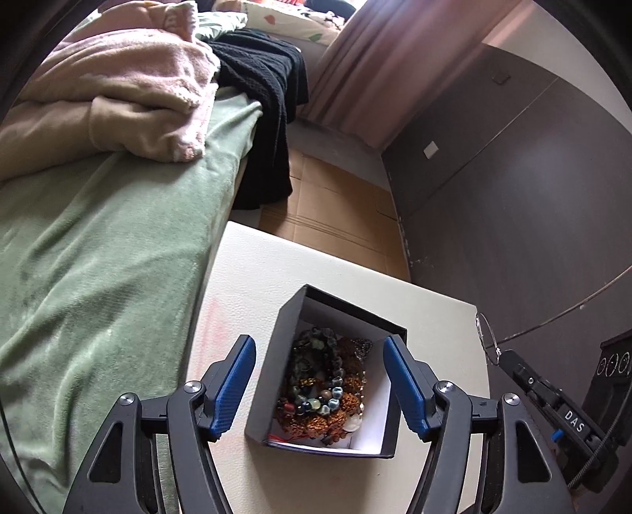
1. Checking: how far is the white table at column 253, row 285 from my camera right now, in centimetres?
21.6 cm
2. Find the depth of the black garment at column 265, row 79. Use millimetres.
392 mm
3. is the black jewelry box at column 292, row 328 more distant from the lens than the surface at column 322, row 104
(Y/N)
N
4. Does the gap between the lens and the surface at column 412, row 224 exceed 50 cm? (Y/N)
Y
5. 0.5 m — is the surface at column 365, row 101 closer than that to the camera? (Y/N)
N
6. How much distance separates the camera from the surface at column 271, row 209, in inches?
33.8 in
